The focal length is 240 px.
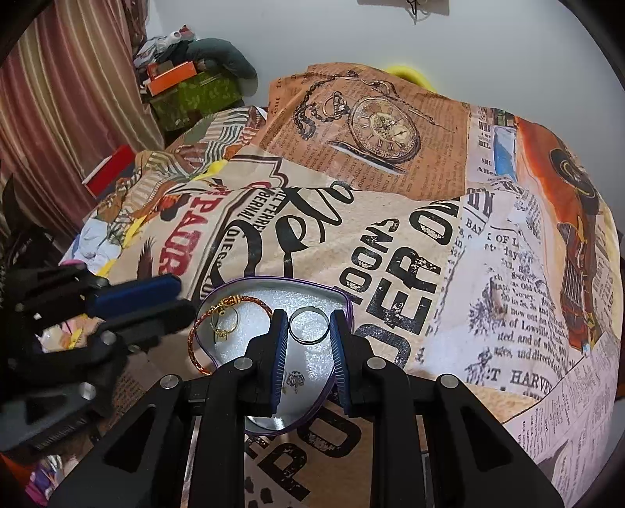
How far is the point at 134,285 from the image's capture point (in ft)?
0.337

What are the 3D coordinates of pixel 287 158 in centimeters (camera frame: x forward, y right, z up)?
(35.7, -2.6, 15.6)

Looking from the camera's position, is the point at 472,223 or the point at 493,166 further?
the point at 493,166

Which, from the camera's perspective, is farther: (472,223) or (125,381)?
(472,223)

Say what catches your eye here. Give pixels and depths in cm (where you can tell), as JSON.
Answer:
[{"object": "striped curtain", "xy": [66, 98]}, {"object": "silver ring", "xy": [309, 325]}, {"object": "small silver earring", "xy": [294, 383], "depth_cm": 12.5}, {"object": "vintage newspaper-print cloth", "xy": [449, 250], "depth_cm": 17.3}, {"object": "gold ring", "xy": [224, 326]}]

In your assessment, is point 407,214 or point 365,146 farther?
point 365,146

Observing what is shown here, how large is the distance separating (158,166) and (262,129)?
0.546m

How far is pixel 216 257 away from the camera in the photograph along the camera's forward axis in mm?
200

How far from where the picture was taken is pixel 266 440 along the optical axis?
124 millimetres

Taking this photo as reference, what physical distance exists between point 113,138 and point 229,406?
70.55 inches

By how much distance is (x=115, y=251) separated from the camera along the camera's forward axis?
490 mm

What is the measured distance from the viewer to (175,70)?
2.806 ft

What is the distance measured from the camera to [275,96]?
15.48 inches

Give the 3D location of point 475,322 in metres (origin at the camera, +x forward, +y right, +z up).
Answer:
(0.135, 0.121, -0.045)

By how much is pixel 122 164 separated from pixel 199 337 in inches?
42.99

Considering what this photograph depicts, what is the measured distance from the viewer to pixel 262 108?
71.6cm

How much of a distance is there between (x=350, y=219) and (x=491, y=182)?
0.864 feet

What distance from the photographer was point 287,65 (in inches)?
41.16
